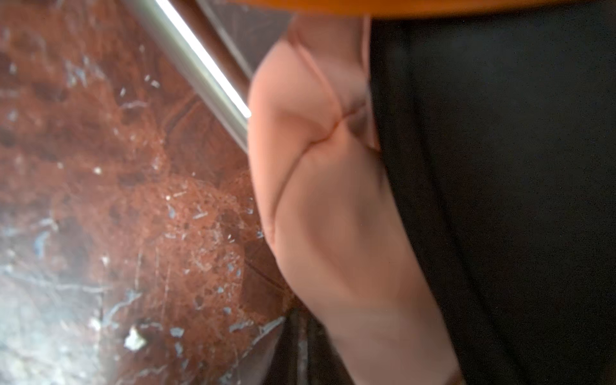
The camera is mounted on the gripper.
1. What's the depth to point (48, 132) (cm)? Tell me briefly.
6.7 cm from the camera.
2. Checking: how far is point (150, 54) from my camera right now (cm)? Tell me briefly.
Roughly 8.0 cm from the viewpoint.
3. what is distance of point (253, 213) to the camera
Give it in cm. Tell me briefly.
It's roughly 9.6 cm from the lens.
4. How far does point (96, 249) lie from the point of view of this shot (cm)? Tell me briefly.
Maybe 7.1 cm.
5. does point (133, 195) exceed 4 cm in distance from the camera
yes
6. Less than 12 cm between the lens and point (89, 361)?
yes
